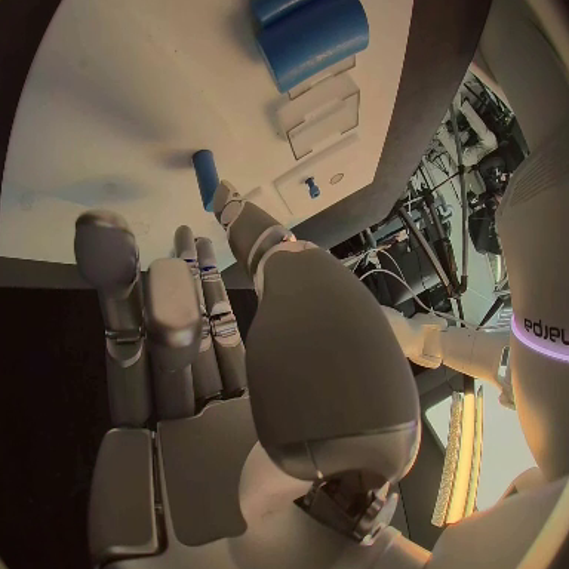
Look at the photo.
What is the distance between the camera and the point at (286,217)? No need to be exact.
Its depth is about 32 cm.
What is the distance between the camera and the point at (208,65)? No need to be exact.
Its depth is about 9 cm.
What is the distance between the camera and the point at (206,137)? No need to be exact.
Its depth is about 13 cm.
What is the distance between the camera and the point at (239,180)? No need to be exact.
Its depth is about 20 cm.
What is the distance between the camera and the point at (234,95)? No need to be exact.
Its depth is about 11 cm.
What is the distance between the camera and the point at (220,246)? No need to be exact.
Its depth is about 32 cm.
